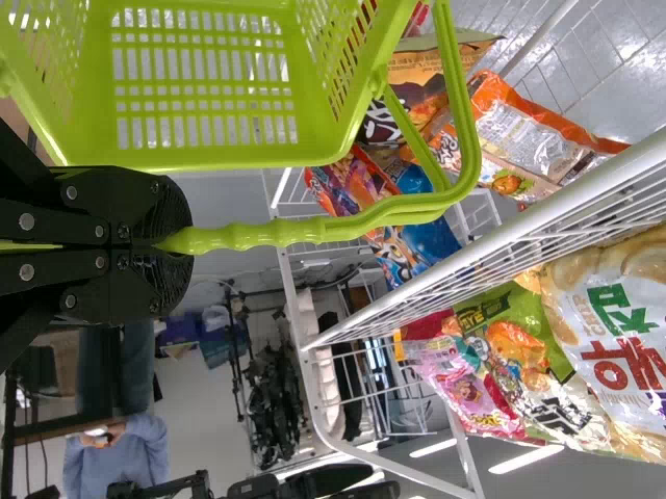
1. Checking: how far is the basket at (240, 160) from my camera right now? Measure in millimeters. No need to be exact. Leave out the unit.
314
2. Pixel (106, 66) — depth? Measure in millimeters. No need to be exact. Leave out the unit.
308
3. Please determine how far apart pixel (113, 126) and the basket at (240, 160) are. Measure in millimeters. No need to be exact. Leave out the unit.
96
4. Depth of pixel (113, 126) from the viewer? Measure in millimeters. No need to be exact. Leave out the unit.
302
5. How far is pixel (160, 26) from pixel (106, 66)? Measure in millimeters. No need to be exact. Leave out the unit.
58
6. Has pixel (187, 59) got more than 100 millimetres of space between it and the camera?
yes
